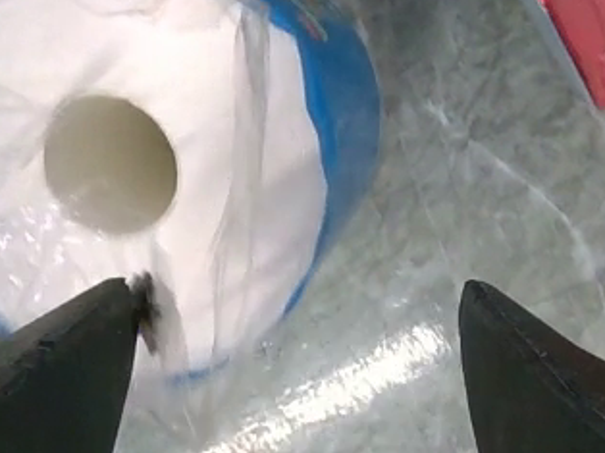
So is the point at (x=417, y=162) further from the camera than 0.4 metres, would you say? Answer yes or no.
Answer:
No
